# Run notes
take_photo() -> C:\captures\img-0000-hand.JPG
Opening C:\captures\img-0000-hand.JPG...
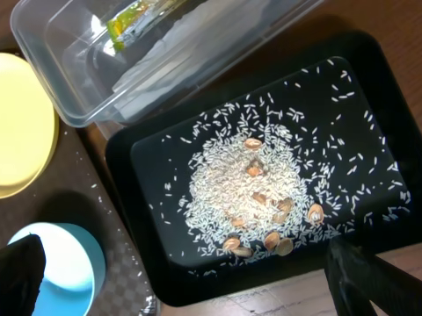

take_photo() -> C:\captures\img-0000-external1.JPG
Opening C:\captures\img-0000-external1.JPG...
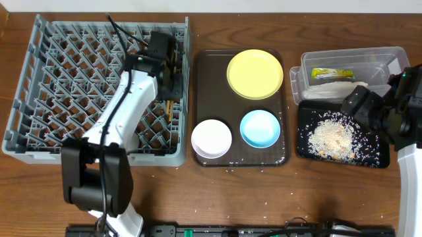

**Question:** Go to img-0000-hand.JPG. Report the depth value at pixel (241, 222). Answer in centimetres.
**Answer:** 30.1 cm

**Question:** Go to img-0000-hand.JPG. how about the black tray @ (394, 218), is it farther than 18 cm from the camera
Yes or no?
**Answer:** yes

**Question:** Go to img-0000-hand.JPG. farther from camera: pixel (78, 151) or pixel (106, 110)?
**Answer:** pixel (78, 151)

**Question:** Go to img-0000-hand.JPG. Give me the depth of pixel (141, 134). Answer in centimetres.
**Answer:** 31.6 cm

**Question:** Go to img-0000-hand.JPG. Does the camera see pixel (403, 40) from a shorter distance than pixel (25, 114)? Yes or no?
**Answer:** yes

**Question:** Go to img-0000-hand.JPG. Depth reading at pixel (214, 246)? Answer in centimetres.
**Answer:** 30.6 cm

